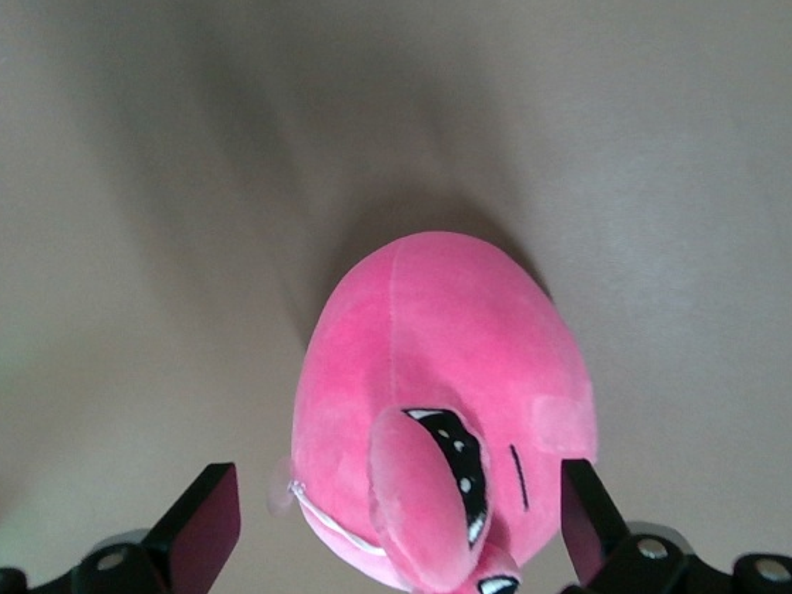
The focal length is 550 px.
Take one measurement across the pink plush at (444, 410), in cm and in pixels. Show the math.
Actual size ~ 15.8 cm
Opposite edges: (362, 570), (519, 267)
Apparent size = sqrt((519 - 362)**2 + (570 - 267)**2) = 341 px
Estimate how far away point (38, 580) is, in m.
0.466
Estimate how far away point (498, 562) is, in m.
0.211
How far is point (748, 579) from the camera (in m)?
0.093
